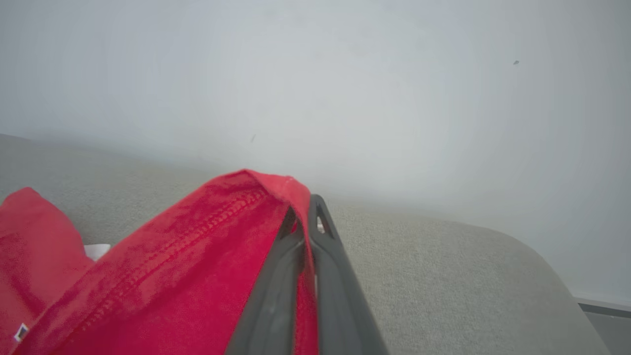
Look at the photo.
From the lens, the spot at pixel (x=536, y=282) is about 0.28 meters away.
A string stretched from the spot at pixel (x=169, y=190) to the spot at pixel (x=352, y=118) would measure 0.30 meters.
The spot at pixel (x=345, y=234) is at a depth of 0.30 meters.
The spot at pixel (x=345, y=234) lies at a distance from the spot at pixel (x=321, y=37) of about 0.28 meters.
